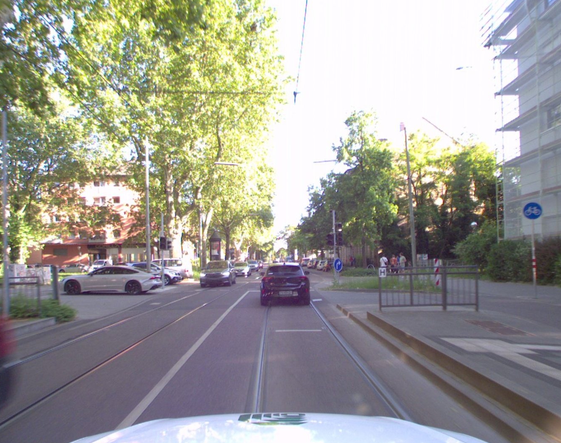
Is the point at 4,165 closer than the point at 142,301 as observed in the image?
Yes

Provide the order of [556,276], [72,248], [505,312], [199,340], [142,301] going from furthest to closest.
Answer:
1. [72,248]
2. [556,276]
3. [142,301]
4. [505,312]
5. [199,340]

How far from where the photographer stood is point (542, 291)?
51.1 feet

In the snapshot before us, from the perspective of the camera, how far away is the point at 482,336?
20.6 ft

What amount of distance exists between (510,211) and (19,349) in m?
23.8

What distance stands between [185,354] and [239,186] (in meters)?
27.2

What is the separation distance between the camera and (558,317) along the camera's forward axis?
29.0 ft

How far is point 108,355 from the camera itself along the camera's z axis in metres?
6.66

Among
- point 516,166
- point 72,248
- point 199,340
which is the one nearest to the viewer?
point 199,340

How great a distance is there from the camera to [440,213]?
140 ft

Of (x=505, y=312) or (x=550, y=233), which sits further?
(x=550, y=233)

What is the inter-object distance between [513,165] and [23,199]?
46.9 m

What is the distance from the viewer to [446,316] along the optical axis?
8049mm

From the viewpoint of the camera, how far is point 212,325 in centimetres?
941

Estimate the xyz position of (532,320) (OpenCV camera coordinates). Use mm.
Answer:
(5258, 2063, 8645)

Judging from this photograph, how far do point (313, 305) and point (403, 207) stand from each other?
3146 cm

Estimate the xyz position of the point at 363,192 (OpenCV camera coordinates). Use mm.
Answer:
(7075, -2369, 36213)

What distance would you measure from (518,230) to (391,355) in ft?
61.2

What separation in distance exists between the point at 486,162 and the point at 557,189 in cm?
2600

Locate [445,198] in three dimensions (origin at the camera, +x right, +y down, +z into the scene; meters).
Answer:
(18.63, -2.47, 47.96)

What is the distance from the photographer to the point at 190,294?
19216 millimetres

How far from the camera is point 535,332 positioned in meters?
6.85

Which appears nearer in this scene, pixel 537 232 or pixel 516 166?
pixel 537 232
